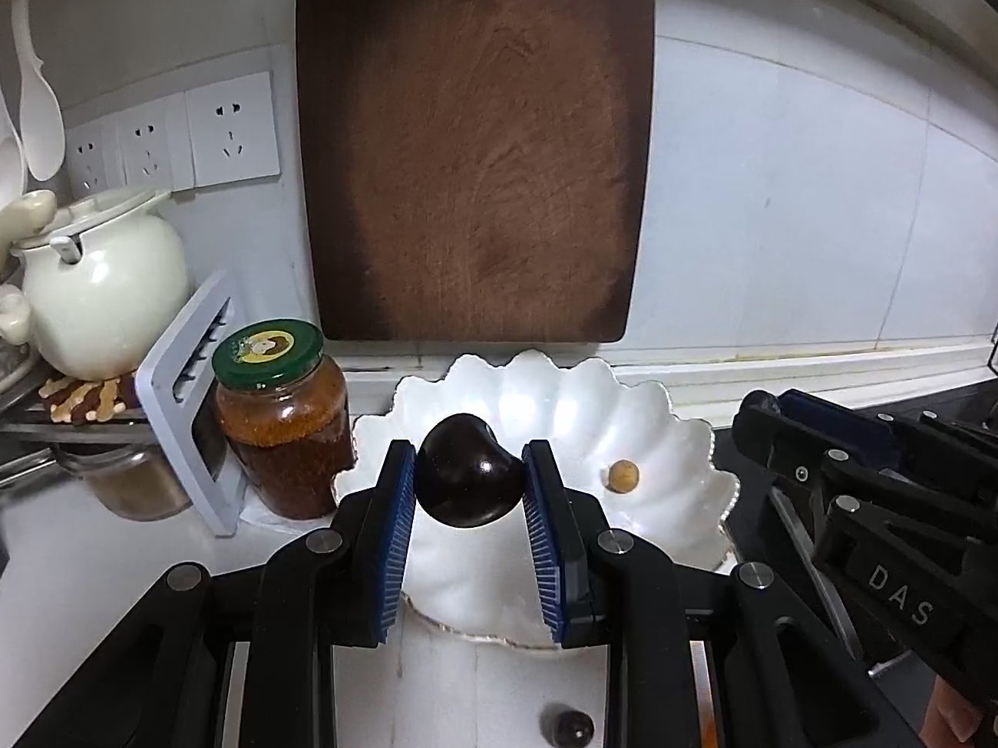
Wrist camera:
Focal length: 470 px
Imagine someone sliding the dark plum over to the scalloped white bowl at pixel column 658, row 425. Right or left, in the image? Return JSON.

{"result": "right"}

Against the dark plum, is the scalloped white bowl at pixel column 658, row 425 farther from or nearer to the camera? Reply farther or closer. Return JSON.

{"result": "farther"}

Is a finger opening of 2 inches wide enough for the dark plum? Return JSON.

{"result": true}

